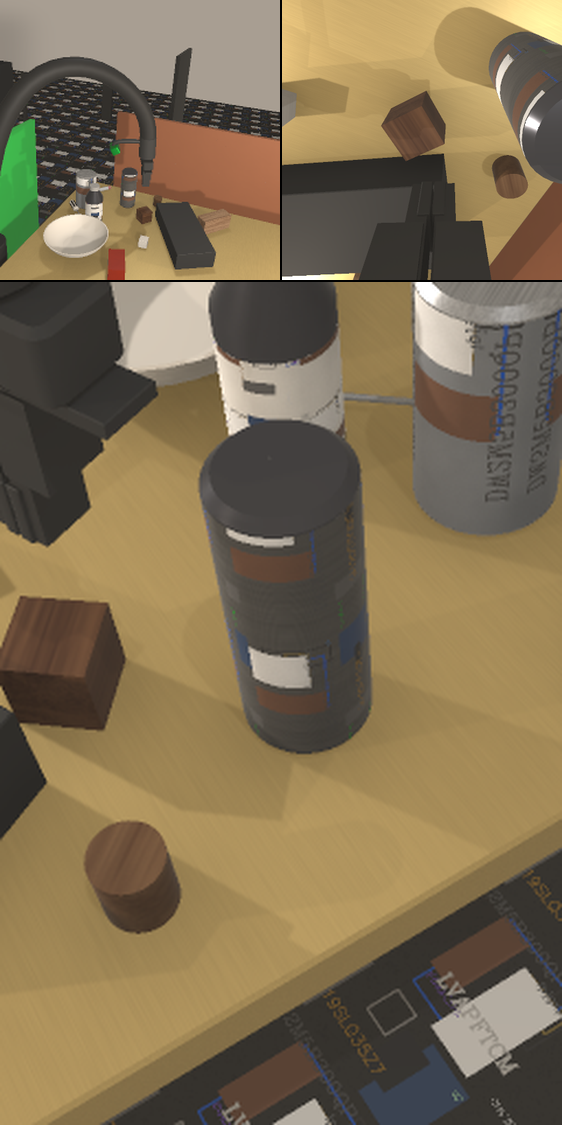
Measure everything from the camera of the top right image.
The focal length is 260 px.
Between the box seen at (318, 213) and the block seen at (415, 126), the more distant from the lens is the box.
The camera is separated from the cylinder seen at (509, 176) by 23 centimetres.
The box seen at (318, 213) and the block seen at (415, 126) sit about 12 centimetres from each other.
The range from the camera to point (358, 126) is 26 centimetres.
Point (304, 216) has a depth from the camera of 25 centimetres.
